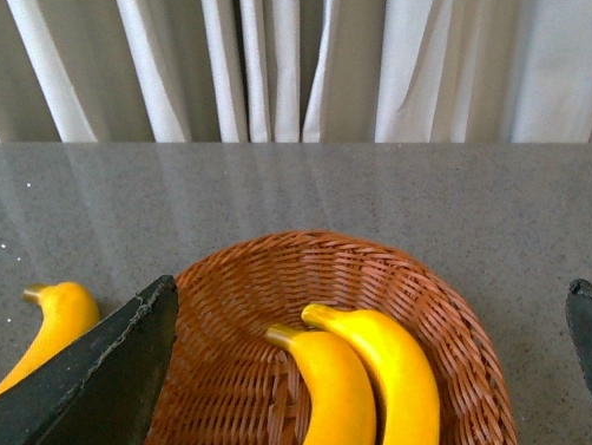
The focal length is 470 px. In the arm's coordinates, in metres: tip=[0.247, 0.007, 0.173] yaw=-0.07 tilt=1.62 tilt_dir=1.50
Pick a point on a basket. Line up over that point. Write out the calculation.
Basket: pixel (232, 401)
Going straight down, the gripper lands: below the picture
Error right in the picture ≈ -0.084 m
Error up in the picture ≈ 0.138 m
Picture right, in the arm's axes = (cos(yaw), sin(yaw)) = (cos(-0.07), sin(-0.07)) = (0.998, -0.070)
Picture up, in the arm's axes = (-sin(yaw), cos(yaw)) = (0.070, 0.998)
Move = error right · picture right + error up · picture up = -0.084 · (0.998, -0.070) + 0.138 · (0.070, 0.998) = (-0.074, 0.144) m
Target = tip + move = (0.247, 0.007) + (-0.074, 0.144) = (0.173, 0.151) m
Length of the move = √((-0.074)² + 0.144²) = 0.162 m
Lined up before the move (within 0.02 m)? 0.162 ≥ 0.02, so no
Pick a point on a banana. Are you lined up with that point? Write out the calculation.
Banana: pixel (340, 437)
Going straight down, the gripper lands: below the picture
Error right in the picture ≈ -0.010 m
Error up in the picture ≈ 0.084 m
Picture right, in the arm's axes = (cos(yaw), sin(yaw)) = (cos(-0.07), sin(-0.07)) = (0.998, -0.070)
Picture up, in the arm's axes = (-sin(yaw), cos(yaw)) = (0.070, 0.998)
Move = error right · picture right + error up · picture up = -0.010 · (0.998, -0.070) + 0.084 · (0.070, 0.998) = (-0.004, 0.085) m
Target = tip + move = (0.247, 0.007) + (-0.004, 0.085) = (0.243, 0.092) m
Length of the move = √((-0.004)² + 0.085²) = 0.085 m
Lined up (within 0.02 m)? 0.085 ≥ 0.02, so no
